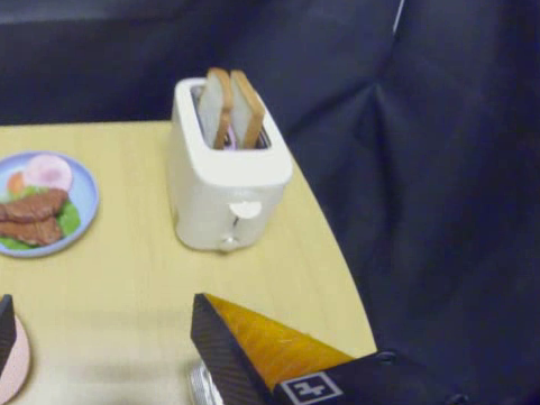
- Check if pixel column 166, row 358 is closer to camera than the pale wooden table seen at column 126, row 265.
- Yes
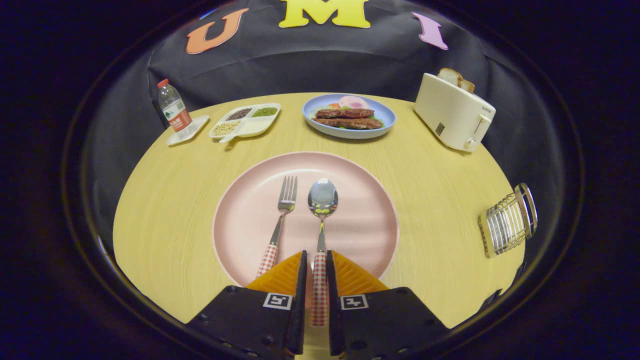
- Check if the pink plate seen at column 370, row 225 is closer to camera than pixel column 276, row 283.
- No
